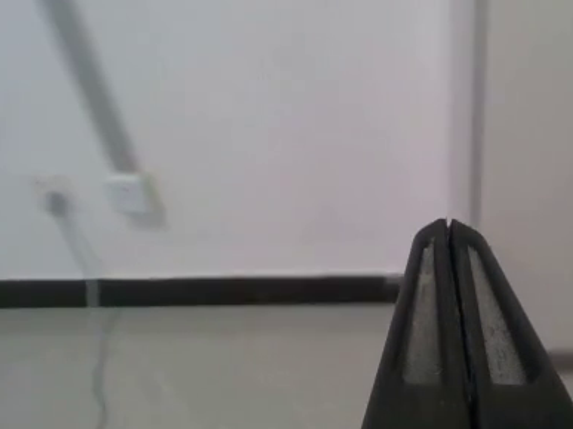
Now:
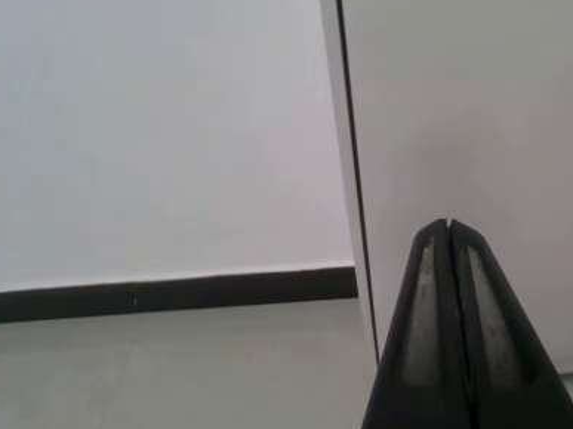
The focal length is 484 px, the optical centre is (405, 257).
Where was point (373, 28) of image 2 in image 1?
[502, 67]
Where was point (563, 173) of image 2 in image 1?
out of view
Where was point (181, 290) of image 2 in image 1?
[300, 286]
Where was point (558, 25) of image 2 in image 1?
out of view
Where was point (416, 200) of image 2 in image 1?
[516, 183]
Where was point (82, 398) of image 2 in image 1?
[219, 364]
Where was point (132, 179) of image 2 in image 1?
[282, 192]
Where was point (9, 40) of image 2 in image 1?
[224, 89]
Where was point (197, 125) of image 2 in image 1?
[338, 151]
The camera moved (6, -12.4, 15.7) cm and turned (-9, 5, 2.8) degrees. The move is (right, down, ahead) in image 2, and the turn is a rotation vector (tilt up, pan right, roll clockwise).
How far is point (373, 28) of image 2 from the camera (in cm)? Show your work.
Same point in image 1: (502, 67)
Lens distortion: small
Corrected for the turn = (502, 67) rotated by (9, -5, -2.8) degrees = (453, -28)
Disparity in x = 453 - 373 = 80 px
Pixels from centre = 453 - 405 = 48 px
Depth = (focal length * move right - pixels from centre * move ahead) / disparity = (484 * 6 - 48 * 15.7) / 80 = (2904 - 753.6) / 80 = 2150.4 / 80 = 26.9 cm
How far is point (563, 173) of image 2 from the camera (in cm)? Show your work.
Same point in image 1: out of view, so can't triangulate
Depth by eye ~ 34.5 cm
